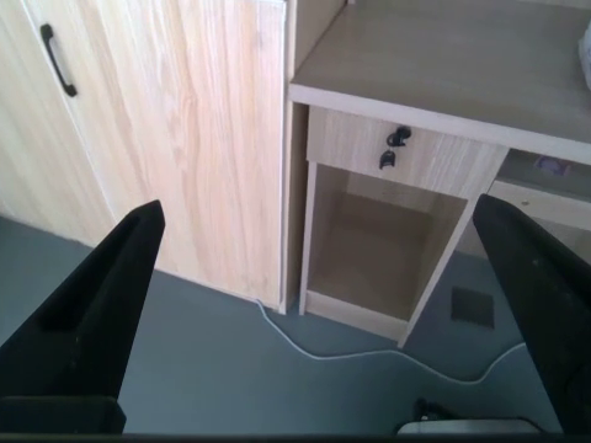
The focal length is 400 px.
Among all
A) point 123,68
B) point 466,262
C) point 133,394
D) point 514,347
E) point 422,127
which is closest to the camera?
point 422,127

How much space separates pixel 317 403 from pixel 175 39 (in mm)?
815

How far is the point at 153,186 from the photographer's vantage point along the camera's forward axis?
84.4 cm

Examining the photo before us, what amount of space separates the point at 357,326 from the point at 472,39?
69.9 centimetres

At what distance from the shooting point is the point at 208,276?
103.1 cm

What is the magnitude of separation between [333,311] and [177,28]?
74.4cm

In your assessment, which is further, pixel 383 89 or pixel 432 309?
pixel 432 309

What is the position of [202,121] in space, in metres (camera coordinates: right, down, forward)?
(-0.159, -0.169, 0.687)

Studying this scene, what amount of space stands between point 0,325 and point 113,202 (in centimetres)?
46.4

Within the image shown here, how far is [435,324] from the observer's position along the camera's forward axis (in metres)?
1.091

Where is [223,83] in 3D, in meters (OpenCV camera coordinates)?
(-0.112, -0.212, 0.625)

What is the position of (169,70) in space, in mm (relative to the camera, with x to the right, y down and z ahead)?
(-200, -237, 637)

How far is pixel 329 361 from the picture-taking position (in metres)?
1.017

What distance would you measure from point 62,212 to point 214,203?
0.496 metres

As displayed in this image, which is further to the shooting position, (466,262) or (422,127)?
(466,262)

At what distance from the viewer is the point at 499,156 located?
0.591 metres

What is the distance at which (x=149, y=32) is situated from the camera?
1.971 feet

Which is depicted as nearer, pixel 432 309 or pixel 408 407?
pixel 408 407

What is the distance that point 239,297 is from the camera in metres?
1.066

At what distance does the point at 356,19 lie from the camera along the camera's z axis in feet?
2.447

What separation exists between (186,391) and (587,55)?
3.221ft

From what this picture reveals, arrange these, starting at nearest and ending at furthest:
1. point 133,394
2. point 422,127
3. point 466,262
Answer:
1. point 422,127
2. point 133,394
3. point 466,262

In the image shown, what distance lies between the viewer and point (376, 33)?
2.336 feet
